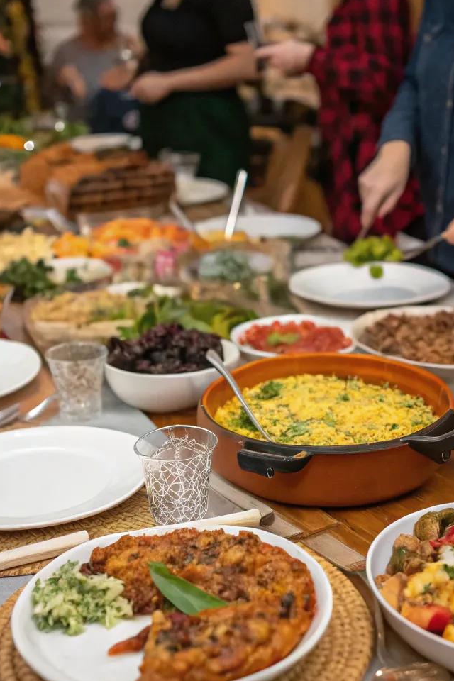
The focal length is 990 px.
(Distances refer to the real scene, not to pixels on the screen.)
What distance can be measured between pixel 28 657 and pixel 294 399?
0.70 metres

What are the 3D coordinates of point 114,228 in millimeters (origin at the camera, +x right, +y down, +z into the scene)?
(-314, -315, 2760)

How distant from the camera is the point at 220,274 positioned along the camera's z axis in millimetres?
2183

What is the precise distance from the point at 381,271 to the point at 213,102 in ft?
7.10

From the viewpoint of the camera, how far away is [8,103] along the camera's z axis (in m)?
4.85

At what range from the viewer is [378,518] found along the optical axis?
137 cm

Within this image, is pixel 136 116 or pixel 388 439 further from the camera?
pixel 136 116

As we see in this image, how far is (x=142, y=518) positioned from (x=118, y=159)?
227 centimetres

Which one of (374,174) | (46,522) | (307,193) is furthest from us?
(307,193)

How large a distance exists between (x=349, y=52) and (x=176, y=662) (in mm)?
2693

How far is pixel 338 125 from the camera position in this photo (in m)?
3.45

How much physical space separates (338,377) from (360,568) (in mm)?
537

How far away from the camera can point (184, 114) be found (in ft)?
14.2

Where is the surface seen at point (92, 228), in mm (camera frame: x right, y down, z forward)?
(-389, -324, 2860)

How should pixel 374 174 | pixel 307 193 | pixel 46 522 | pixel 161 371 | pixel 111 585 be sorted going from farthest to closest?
pixel 307 193
pixel 374 174
pixel 161 371
pixel 46 522
pixel 111 585

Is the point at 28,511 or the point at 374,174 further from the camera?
the point at 374,174

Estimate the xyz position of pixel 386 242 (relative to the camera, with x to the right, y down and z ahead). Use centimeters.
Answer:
(41, -25, 249)

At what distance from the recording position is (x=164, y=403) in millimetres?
1717

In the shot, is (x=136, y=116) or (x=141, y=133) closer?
(x=141, y=133)

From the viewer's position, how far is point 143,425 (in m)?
1.68

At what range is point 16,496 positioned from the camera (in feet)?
4.67

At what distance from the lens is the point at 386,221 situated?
3331 millimetres

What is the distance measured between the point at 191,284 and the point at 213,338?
43 centimetres
